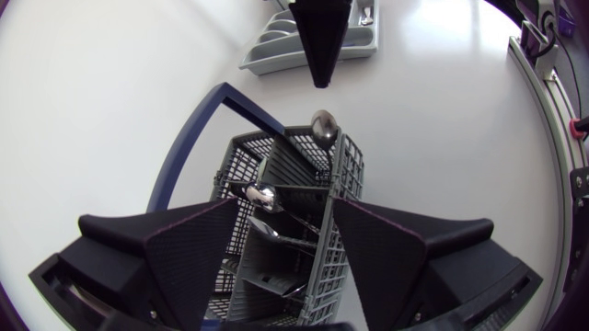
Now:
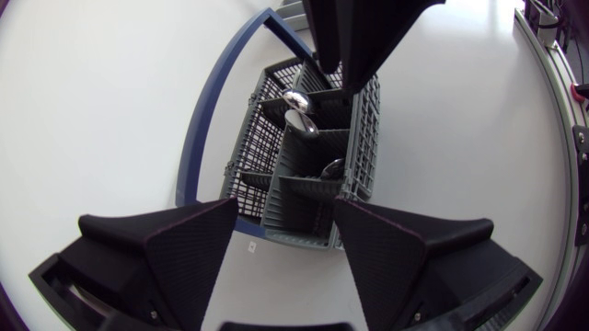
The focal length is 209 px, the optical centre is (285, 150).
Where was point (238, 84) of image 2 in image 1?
[213, 131]
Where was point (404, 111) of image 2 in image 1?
[386, 176]
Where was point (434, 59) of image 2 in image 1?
[422, 109]
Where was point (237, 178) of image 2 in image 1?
hidden
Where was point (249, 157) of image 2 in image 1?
hidden
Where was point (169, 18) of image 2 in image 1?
[144, 56]
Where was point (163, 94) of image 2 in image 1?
[138, 139]
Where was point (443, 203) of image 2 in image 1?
hidden
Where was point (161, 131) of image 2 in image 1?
[138, 178]
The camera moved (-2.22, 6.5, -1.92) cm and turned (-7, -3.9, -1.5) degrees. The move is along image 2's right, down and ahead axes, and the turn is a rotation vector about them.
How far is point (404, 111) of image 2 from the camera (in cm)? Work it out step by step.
Same point in image 1: (386, 176)
Lens distortion: too large to triangulate
Depth by eye ≈ 26.7 cm
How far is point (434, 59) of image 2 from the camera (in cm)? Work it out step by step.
Same point in image 1: (422, 109)
Lens distortion: too large to triangulate
Depth by eye ≈ 26.0 cm
